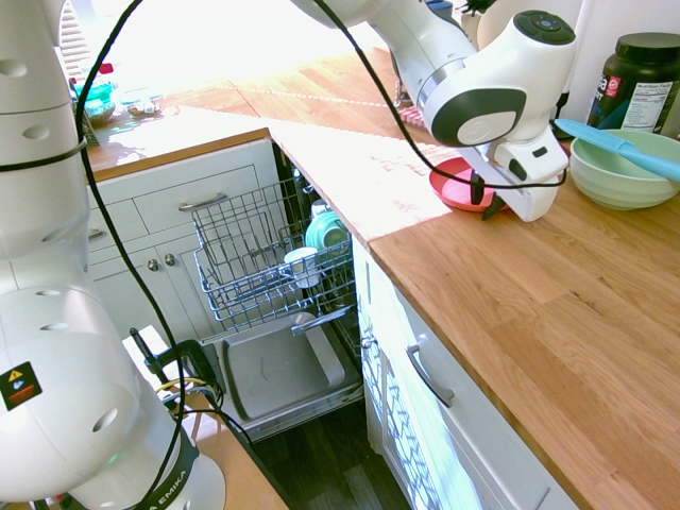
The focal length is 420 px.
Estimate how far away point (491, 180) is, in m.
0.649
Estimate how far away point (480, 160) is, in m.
0.653
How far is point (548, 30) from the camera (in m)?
0.438
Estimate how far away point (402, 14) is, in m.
0.474
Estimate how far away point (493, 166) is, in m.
0.629
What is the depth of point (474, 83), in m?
0.458
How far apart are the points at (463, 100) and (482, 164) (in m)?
0.213
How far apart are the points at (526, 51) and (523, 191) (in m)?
0.206
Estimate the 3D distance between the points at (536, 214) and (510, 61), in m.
0.229
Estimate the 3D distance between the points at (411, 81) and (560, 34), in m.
0.166
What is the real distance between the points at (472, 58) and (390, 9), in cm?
10.7
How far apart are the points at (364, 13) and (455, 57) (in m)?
0.181
